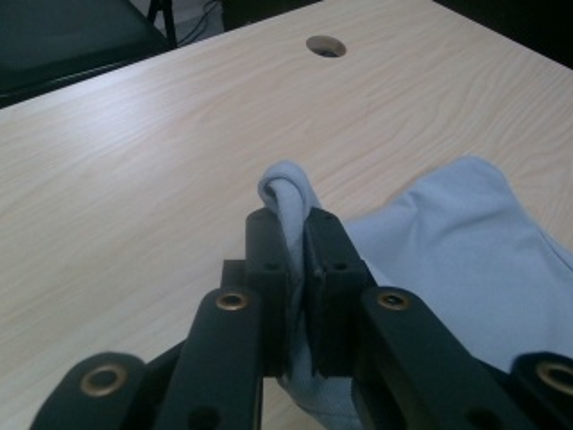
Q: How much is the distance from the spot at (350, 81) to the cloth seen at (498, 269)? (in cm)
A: 24 centimeters.
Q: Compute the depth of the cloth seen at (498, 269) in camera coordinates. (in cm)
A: 30 centimeters.
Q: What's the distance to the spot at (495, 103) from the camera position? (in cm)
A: 46 centimeters.
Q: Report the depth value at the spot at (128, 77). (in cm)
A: 37 centimeters.
